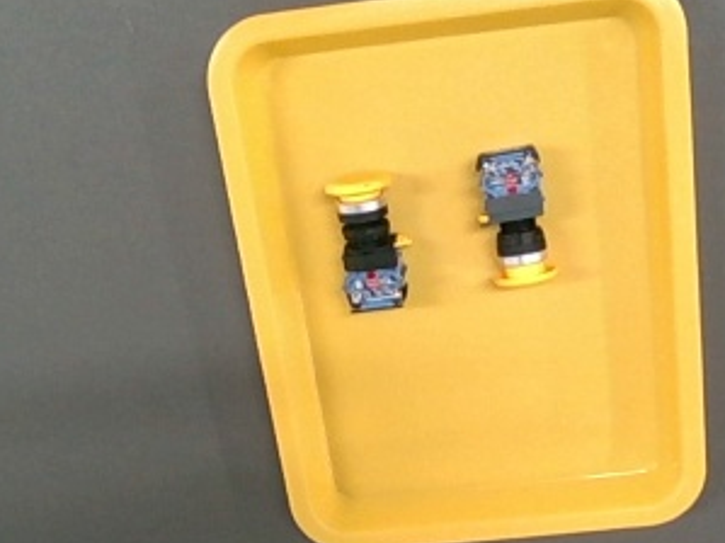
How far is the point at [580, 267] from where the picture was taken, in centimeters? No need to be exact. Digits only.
57
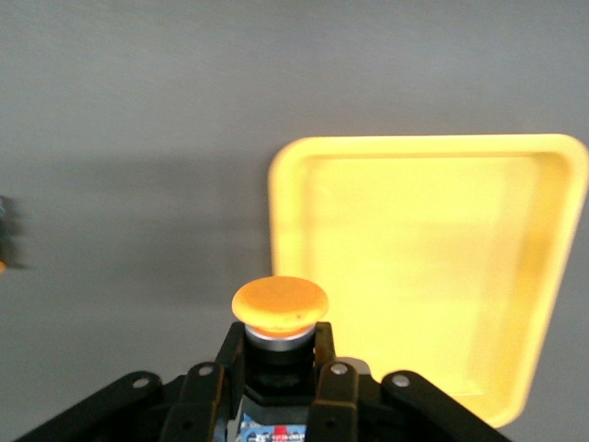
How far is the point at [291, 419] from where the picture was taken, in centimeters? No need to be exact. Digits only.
15
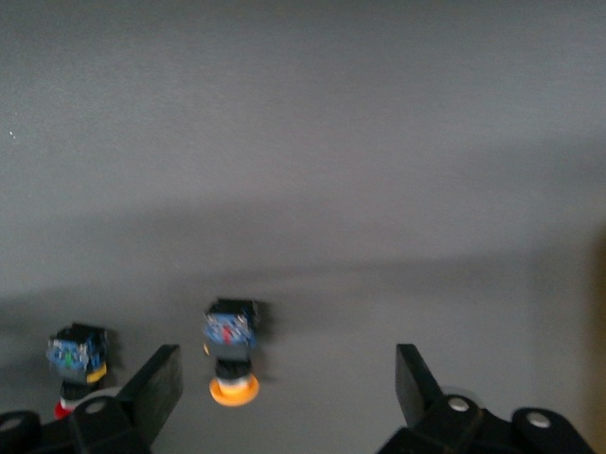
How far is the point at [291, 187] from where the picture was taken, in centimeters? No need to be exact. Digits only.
27
